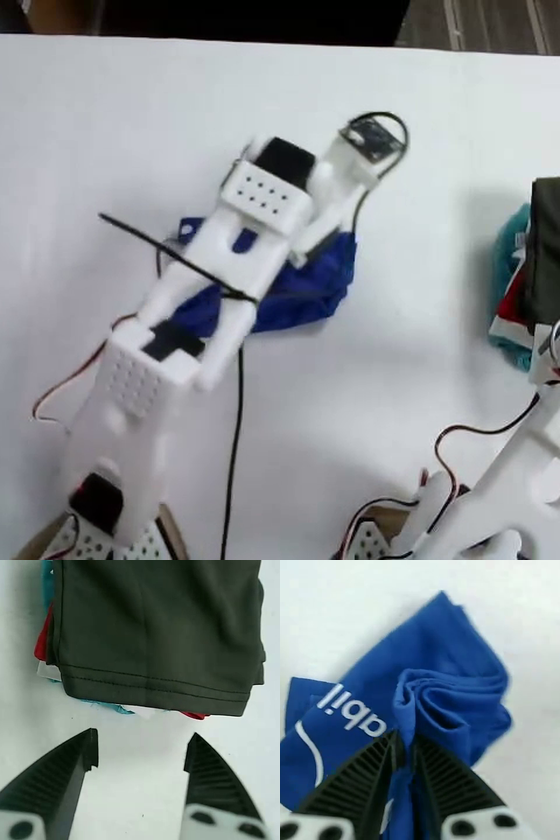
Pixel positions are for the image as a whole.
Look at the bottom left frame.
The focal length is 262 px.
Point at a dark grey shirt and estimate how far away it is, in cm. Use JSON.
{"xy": [160, 624], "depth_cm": 15.0}
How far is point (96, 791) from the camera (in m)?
0.233
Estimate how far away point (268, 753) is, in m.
0.269
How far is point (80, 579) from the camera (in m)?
0.155
